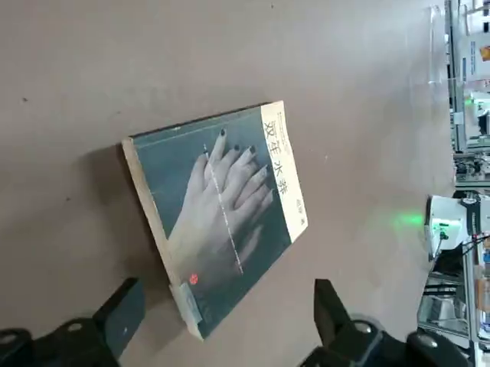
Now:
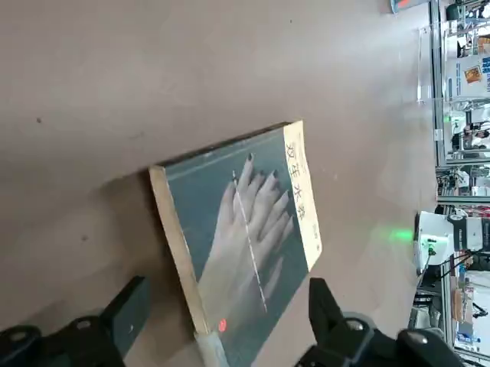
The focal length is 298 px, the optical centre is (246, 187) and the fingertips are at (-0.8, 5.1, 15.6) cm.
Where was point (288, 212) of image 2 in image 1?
[267, 185]
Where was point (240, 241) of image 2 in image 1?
[212, 208]
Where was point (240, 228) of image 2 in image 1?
[212, 195]
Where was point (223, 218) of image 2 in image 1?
[194, 185]
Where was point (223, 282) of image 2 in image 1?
[194, 241]
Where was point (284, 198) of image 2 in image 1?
[262, 172]
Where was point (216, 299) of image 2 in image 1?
[186, 255]
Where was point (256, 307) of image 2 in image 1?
[231, 268]
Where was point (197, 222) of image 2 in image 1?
[167, 185]
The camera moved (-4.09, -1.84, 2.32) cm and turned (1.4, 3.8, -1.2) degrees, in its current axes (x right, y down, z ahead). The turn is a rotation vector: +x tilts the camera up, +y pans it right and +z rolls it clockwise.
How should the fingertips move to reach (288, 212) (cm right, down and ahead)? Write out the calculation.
Same point in image 1: (267, 185)
Lens distortion: small
Corrected for the turn = (267, 185) rotated by (-1.4, -3.8, 1.2) degrees = (247, 193)
Parallax in x = 247 - 288 = -41 px
Pixels from centre = 247 - 246 = 1 px
Depth = (focal length * move right - pixels from centre * move ahead) / parallax = (298 * (-4.09) - 1 * 2.32) / (-41) = (-1218.82 - 2.32) / (-41) = -1221.14 / (-41) = 29.8 cm
Right of the camera = (x - centre x) * depth / focal length = (288 - 246) * 29.8 / 298 = 4.2 cm
Down from the camera = (y - centre y) * depth / focal length = (212 - 187) * 29.8 / 298 = 2.5 cm
Offset = (right, down, depth) - fingertips = (4.2, 2.5, 29.8) - (-0.8, 5.1, 15.6) = (5.0, -2.6, 14.2) cm
Is that point where the fingertips would close? no
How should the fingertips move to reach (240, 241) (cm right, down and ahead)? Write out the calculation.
Same point in image 1: (212, 208)
Lens distortion: small
Corrected for the turn = (212, 208) rotated by (-1.4, -3.8, 1.2) degrees = (191, 215)
Parallax in x = 191 - 240 = -49 px
Pixels from centre = 191 - 246 = -55 px
Depth = (focal length * move right - pixels from centre * move ahead) / parallax = (298 * (-4.09) - (-55) * 2.32) / (-49) = (-1218.82 - (-127.6)) / (-49) = -1091.22 / (-49) = 22.3 cm
Right of the camera = (x - centre x) * depth / focal length = (240 - 246) * 22.3 / 298 = -0.4 cm
Down from the camera = (y - centre y) * depth / focal length = (241 - 187) * 22.3 / 298 = 4.0 cm
Offset = (right, down, depth) - fingertips = (-0.4, 4.0, 22.3) - (-0.8, 5.1, 15.6) = (0.4, -1.1, 6.7) cm
Is that point where the fingertips would close? no
